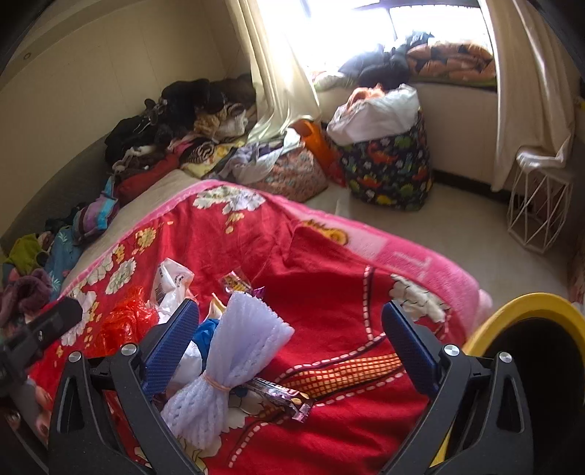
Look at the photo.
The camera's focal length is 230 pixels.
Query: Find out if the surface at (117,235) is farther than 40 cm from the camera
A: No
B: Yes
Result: B
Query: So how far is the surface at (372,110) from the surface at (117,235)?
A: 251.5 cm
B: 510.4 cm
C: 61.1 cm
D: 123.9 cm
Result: D
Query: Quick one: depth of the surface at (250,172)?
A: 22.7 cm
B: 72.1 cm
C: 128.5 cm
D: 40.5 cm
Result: C
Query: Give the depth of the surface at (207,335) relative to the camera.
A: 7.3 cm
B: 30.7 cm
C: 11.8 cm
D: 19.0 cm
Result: D
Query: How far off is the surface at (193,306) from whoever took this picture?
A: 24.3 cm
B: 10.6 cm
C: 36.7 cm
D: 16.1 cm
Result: B
